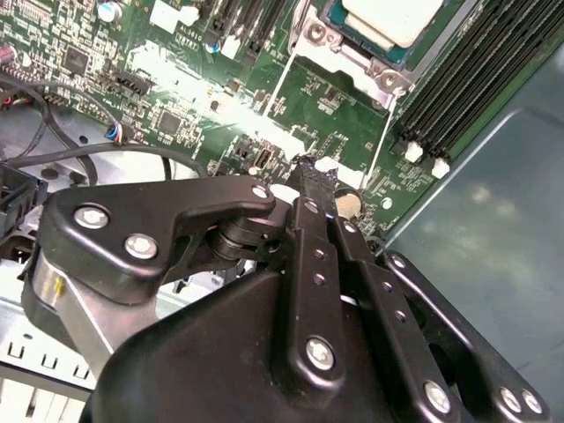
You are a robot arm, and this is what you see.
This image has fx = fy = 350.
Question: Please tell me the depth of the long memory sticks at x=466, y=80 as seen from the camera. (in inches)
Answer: 7.5 in.

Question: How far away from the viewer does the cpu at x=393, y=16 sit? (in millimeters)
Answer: 168 mm.

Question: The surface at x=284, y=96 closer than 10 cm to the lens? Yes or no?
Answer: No.

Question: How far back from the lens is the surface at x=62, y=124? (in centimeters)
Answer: 22.4 cm.

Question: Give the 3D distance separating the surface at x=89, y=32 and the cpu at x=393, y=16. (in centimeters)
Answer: 15.7 cm.

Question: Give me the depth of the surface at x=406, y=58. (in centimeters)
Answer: 18.3 cm.

